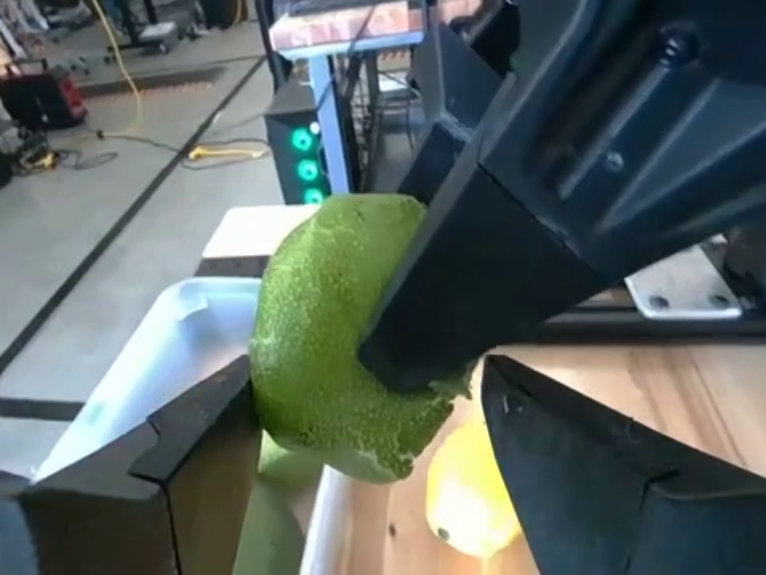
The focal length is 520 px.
### Say the move that gets the fingers lined up with the yellow lemon at (469,510).
4.4 centimeters to the right and 9.8 centimeters down.

### Please estimate how far the yellow lemon at (469,510) lies ahead of the gripper tips along its pointing axis.
About 6.9 centimeters, forward only.

